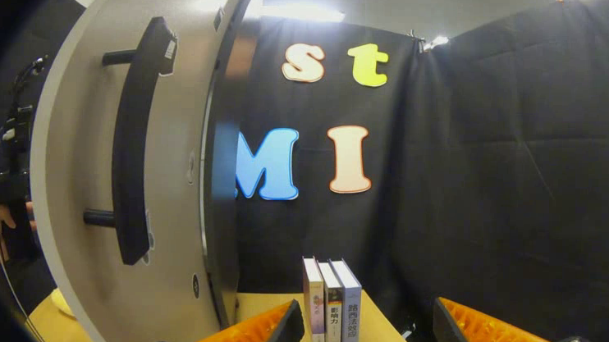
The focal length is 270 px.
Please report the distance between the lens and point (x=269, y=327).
11.7 centimeters
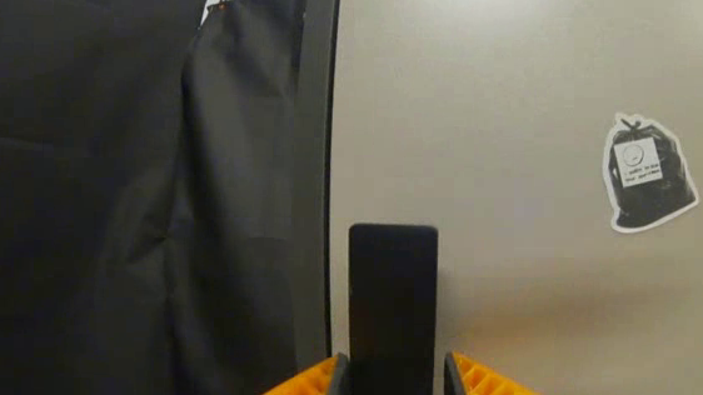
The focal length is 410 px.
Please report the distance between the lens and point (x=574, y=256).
14.2 centimeters
